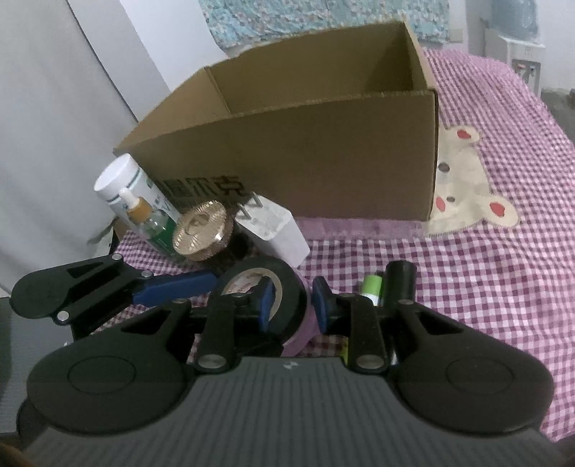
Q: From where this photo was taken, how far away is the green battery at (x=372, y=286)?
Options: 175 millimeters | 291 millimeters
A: 175 millimeters
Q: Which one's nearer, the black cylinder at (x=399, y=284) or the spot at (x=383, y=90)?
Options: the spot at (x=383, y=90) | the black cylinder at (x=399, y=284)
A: the black cylinder at (x=399, y=284)
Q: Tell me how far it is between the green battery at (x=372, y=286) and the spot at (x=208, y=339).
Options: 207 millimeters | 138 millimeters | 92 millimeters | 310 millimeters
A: 138 millimeters
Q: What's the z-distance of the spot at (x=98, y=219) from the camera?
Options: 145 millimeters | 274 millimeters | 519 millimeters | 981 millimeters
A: 981 millimeters
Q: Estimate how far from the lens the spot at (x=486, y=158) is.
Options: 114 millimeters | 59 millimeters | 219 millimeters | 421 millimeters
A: 219 millimeters
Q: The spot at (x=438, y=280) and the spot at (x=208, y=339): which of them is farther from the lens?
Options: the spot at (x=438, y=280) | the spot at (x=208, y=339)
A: the spot at (x=438, y=280)
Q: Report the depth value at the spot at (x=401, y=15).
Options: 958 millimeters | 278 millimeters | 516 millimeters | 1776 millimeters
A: 958 millimeters
